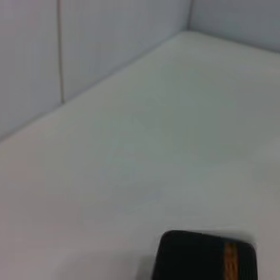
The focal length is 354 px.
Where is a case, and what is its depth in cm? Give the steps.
Location: (199, 256)
Endpoints: (156, 255), (256, 255)
Size in the image = 256 − 156 = 100 px
Physical size ≈ 6.9 cm
Distance = focal length × physical size / size in the image = 354 × 6.9 / 100 = 24.4 cm
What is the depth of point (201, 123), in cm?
39.2
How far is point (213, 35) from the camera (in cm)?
66.3
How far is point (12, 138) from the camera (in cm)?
33.3
